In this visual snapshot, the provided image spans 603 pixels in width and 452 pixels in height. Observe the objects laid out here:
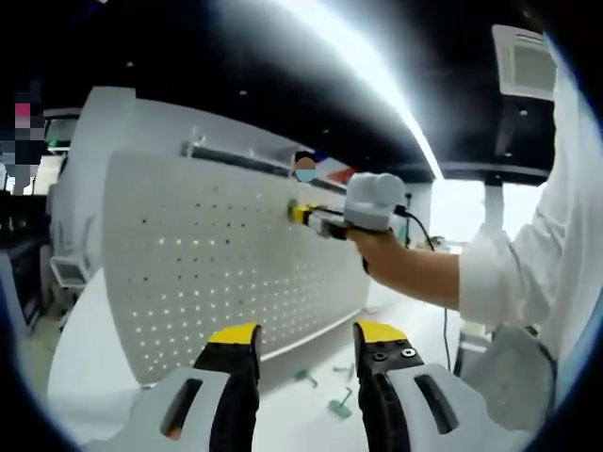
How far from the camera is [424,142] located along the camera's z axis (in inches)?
116.01

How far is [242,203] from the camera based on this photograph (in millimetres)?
302

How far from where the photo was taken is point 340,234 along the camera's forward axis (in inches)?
11.12

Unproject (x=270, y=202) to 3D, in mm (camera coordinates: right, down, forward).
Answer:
(-58, -48, 341)

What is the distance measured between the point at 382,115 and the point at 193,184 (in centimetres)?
342.4

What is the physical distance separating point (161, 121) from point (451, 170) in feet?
20.49

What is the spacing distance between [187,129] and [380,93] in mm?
2768

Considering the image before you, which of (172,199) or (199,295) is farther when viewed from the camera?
(199,295)

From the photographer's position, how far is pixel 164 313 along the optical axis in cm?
21.7

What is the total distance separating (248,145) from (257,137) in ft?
0.84

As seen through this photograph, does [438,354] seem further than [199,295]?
Yes

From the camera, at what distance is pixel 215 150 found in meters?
2.02

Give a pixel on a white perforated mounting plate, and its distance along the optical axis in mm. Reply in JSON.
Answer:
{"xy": [217, 268], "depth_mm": 280}

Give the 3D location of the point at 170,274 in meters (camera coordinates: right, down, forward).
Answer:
(-0.185, 0.060, 0.226)

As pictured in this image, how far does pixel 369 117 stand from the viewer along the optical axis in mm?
2862

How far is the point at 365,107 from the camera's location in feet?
8.56

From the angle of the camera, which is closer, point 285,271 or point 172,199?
point 172,199

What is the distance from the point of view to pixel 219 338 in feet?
0.27

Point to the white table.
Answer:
(85, 358)
